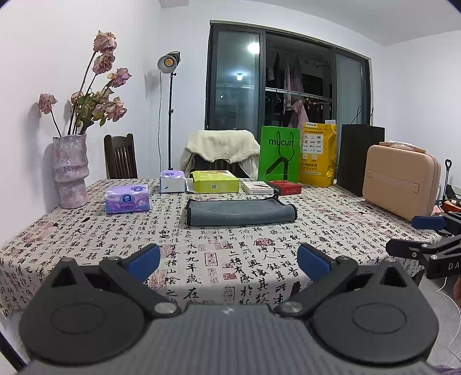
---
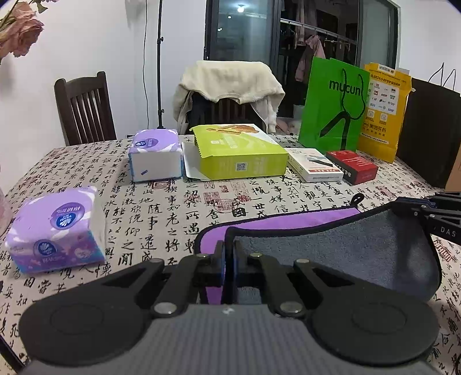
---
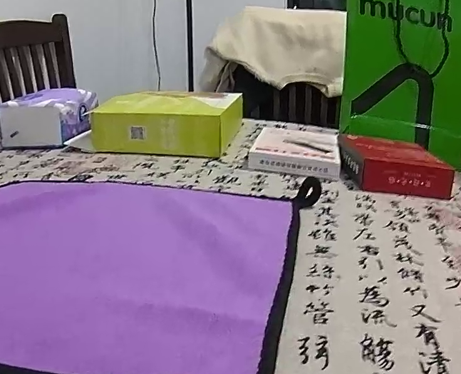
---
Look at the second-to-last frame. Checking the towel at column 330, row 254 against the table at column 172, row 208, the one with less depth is the towel.
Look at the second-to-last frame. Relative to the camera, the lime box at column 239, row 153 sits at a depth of fifteen inches.
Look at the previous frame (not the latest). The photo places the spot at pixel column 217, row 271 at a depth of four inches.
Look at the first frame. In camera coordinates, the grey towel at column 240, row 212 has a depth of twenty-two inches.
